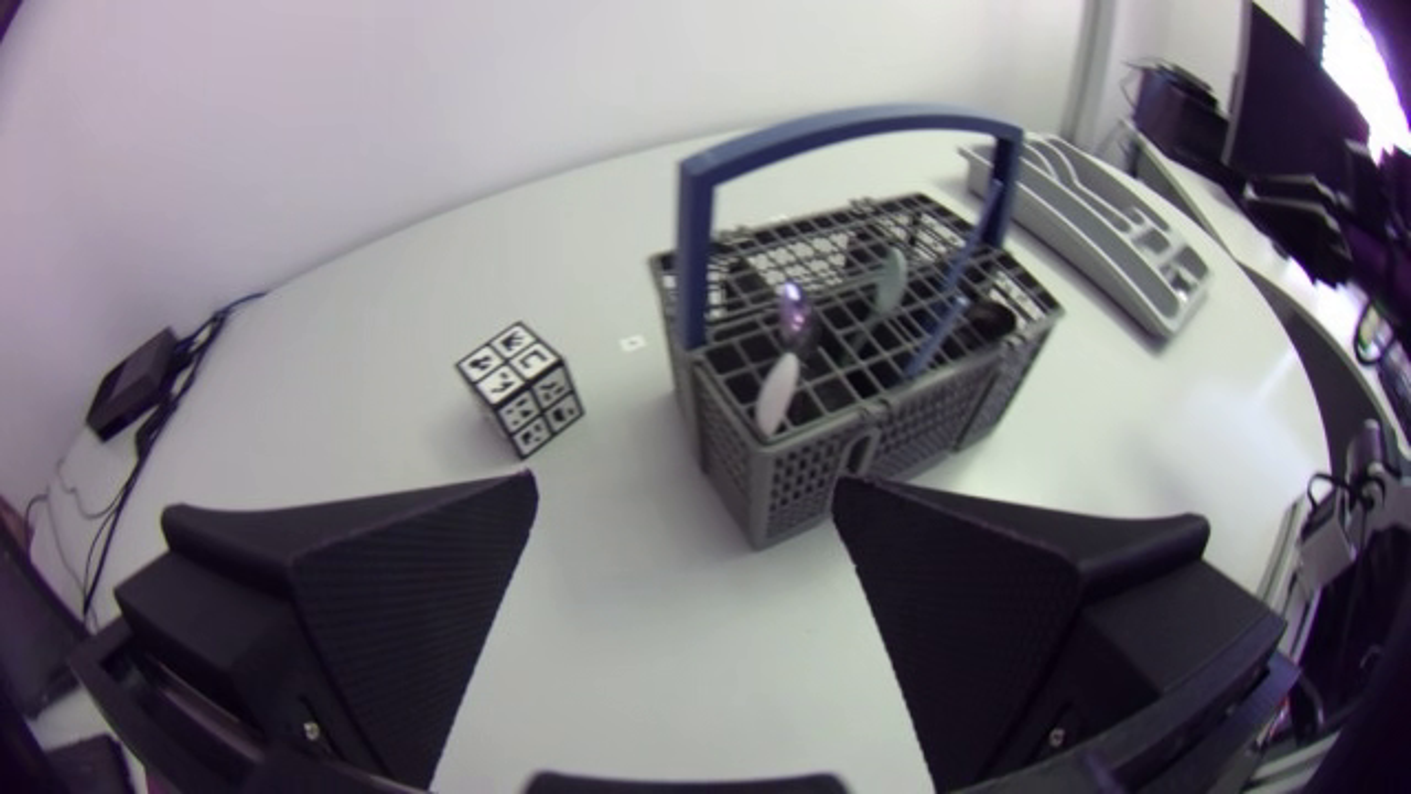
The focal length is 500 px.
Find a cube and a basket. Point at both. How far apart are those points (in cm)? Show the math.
Cube: pixel (523, 389), depth ≈ 30.8 cm
Basket: pixel (882, 387), depth ≈ 22.2 cm
Offset across the image ≈ 19.6 cm
Depth offset = 30.8 − 22.2 = 8.6 cm
Total distance = √(offset across the image² + depth offset²) = √(19.6² + 8.6²) = 21.4 cm
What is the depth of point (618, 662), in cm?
24.1
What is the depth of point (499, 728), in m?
0.211
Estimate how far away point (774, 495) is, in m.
0.233
